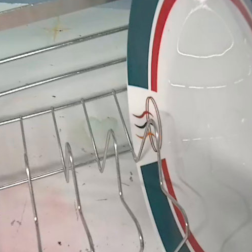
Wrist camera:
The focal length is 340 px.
The depth of the spot at pixel (66, 226) is 29.6 cm.
The depth of the spot at pixel (32, 143) is 34.1 cm.
The depth of the spot at pixel (37, 133) is 34.7 cm.
The depth of the spot at pixel (19, 99) is 37.0 cm.
The depth of the spot at pixel (30, 210) is 30.6 cm.
The depth of the spot at pixel (102, 120) is 34.9 cm.
The distance from the camera to the spot at pixel (185, 83) is 21.6 cm.
